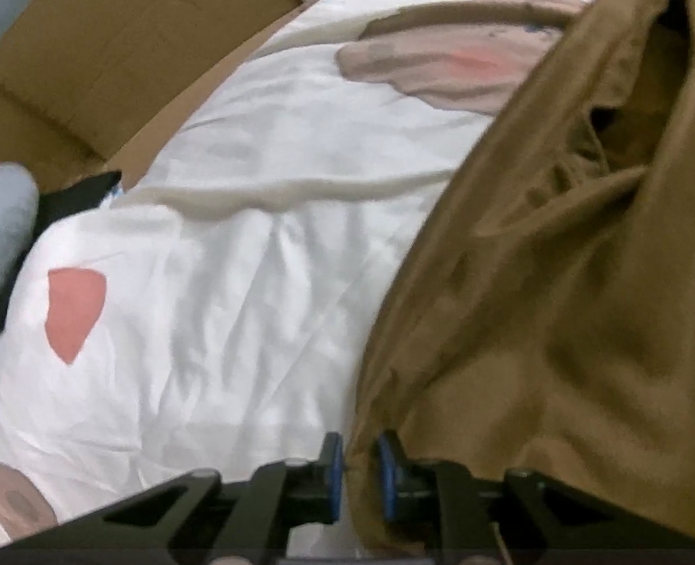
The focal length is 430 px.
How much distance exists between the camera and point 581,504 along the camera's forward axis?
2.68 inches

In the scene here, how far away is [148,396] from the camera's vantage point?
0.741 ft

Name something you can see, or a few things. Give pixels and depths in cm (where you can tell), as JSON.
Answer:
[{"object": "brown garment", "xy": [617, 295]}, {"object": "white bedsheet", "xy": [257, 259], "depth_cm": 25.0}]

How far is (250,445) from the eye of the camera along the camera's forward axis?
0.667 ft

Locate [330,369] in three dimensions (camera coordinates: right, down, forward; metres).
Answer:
(-0.009, 0.044, 0.210)

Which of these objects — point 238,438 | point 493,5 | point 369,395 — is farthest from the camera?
point 493,5

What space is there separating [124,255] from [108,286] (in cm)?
2.7

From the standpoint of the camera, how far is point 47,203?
35.3 centimetres

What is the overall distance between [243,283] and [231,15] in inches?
13.98

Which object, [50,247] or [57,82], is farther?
[57,82]

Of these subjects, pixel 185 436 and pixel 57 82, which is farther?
pixel 57 82

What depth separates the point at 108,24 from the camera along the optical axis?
329mm

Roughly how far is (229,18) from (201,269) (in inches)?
13.13

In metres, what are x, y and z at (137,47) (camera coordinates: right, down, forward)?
(-0.226, -0.266, 0.368)

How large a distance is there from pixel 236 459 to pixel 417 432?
0.335ft

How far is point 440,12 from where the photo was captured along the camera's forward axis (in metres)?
0.284

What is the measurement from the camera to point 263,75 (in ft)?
1.075

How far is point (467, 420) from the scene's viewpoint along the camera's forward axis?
156 millimetres
